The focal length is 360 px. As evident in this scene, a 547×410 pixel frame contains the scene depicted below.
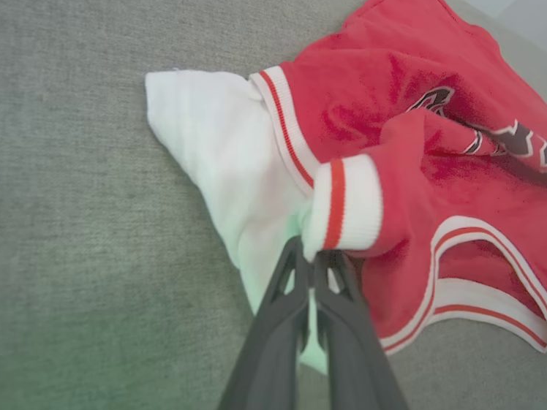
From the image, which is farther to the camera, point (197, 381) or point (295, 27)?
point (295, 27)

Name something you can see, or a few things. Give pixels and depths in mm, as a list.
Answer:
- white sleeve (209, 131): 137 mm

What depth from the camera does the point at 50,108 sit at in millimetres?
126

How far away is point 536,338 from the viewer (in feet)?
0.64

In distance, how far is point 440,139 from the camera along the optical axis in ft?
0.62

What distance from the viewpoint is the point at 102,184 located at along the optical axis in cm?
12.5

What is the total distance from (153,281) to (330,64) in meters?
0.12

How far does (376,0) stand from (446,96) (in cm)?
8.9

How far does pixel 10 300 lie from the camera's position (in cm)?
10.7

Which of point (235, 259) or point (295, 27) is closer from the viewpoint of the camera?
point (235, 259)

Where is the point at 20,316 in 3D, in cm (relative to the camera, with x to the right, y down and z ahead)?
(-7.0, 3.1, 10.7)

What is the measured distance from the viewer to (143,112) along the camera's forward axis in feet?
0.45

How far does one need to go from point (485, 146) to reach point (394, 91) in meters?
0.08

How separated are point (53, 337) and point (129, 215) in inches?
1.58

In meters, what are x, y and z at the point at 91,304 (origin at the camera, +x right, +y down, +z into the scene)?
(-0.054, 0.030, 0.115)

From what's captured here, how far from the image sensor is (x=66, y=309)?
0.367ft

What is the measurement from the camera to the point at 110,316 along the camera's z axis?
0.379 ft

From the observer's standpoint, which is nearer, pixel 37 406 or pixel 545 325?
pixel 37 406
